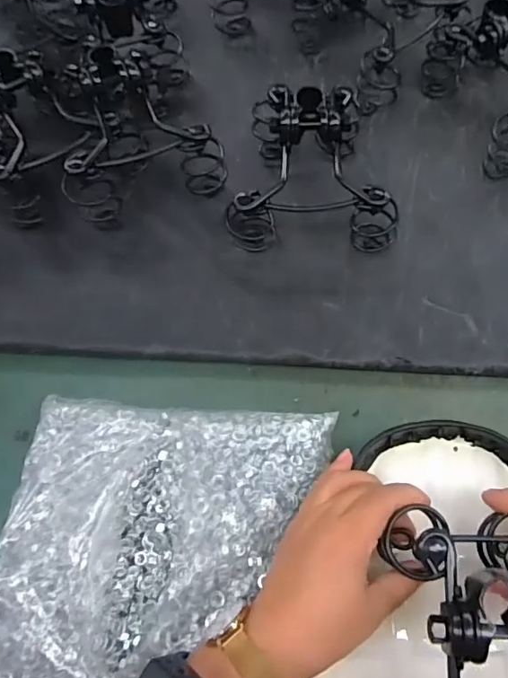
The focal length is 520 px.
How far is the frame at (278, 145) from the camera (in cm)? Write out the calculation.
Edges: (225, 210), (398, 210)
Physical size ≈ 16.4 cm
Size in pixels = 398 − 225 = 173 px
Distance = focal length × physical size / size in pixels = 520 × 16.4 / 173 = 49.3 cm
